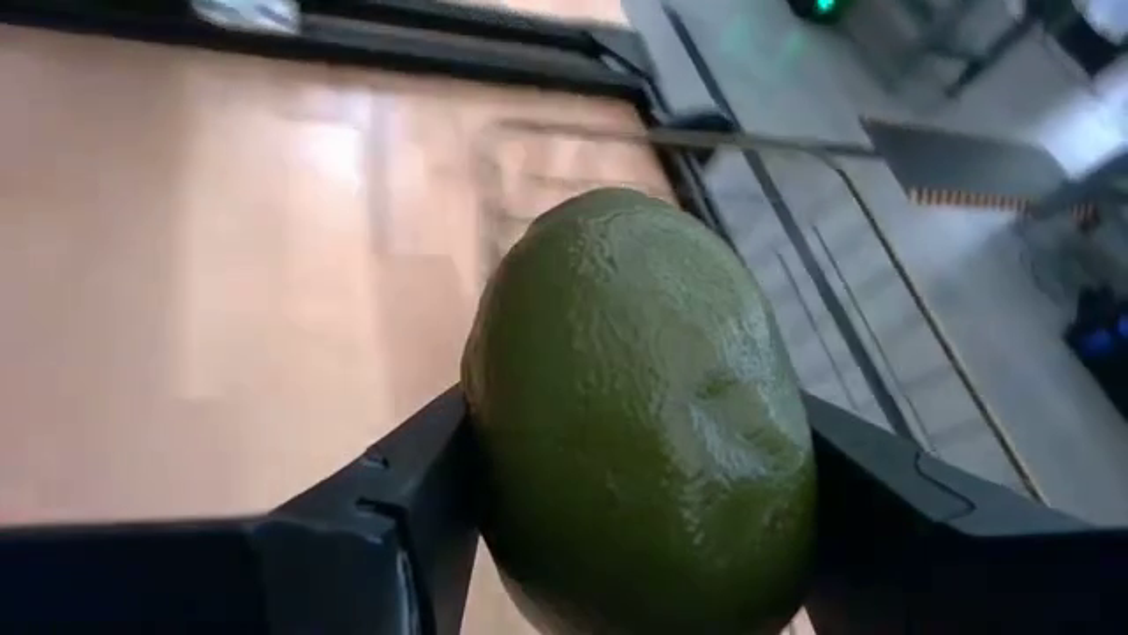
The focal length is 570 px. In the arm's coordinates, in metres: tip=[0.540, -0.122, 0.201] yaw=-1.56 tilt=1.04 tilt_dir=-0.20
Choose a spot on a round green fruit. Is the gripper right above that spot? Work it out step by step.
Round green fruit: pixel (644, 415)
Where the gripper would land: (615, 414)
Error right in the image ≈ -0.011 m (as if seen from straight overhead; perspective puts the point's pixel right of the landing spot)
Error up in the image ≈ -0.018 m
Image right, in the arm's axes = (cos(yaw), sin(yaw)) = (cos(-1.56), sin(-1.56)) = (0.011, -1.000)
Image up, in the arm's axes = (-sin(yaw), cos(yaw)) = (1.000, 0.011)
Move = error right × image right + error up × image up = -0.011 × (0.011, -1.000) + (-0.018) × (1.000, 0.011) = (-0.018, 0.011) m
Target = tip + move = (0.540, -0.122) + (-0.018, 0.011) = (0.522, -0.111) m
Length of the move = √((-0.018)² + 0.011²) = 0.021 m
Lined up (within 0.02 m)? 0.021 ≥ 0.02, so no
